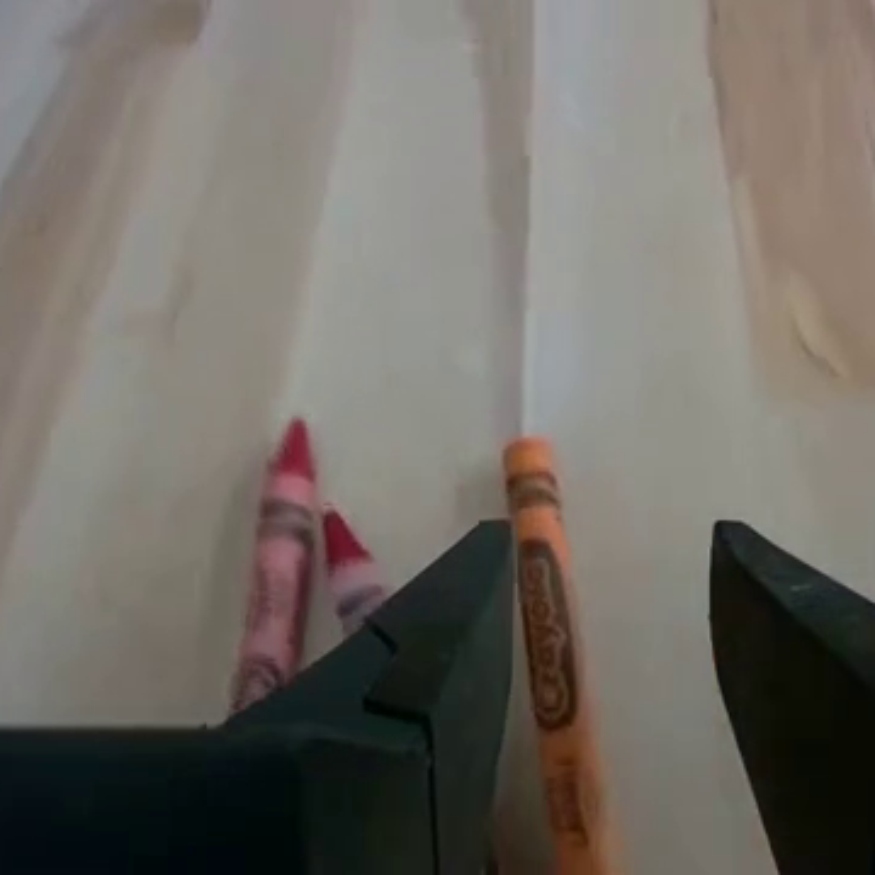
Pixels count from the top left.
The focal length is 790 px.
### Which is horizontally closer to the image's left edge, the red crayon at column 290, row 501 or the orange crayon at column 548, row 606?
the red crayon

### If the orange crayon at column 548, row 606 were pushed sideways until it fit snugly against the red crayon at column 290, row 501, which way would it travel in the photo, right or left?
left

